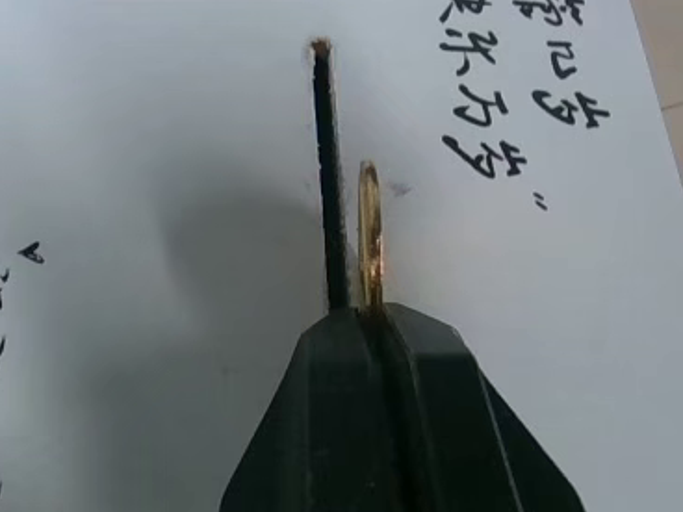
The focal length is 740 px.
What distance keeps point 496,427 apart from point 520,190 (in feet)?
0.201

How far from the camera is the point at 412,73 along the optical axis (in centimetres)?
12.8

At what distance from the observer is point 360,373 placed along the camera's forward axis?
7.4 cm

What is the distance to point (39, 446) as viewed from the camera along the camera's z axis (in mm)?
95

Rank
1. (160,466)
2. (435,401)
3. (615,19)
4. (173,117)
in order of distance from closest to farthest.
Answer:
(435,401), (160,466), (173,117), (615,19)

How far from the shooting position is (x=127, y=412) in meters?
0.098

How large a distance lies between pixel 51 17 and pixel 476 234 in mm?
78

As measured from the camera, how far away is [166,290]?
0.348 feet

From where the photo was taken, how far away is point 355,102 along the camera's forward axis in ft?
0.405

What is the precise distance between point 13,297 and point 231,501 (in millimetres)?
54

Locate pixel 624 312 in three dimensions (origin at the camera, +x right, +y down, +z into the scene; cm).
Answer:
(4.4, 0.9, 11.7)

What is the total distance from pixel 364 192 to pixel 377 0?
0.140ft

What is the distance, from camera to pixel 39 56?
119mm

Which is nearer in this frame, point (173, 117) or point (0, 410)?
point (0, 410)

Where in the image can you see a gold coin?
(370, 232)

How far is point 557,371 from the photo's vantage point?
11.1 cm

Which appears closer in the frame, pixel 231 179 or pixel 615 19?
pixel 231 179

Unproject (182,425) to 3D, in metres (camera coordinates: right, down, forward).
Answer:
(-0.022, 0.023, 0.099)
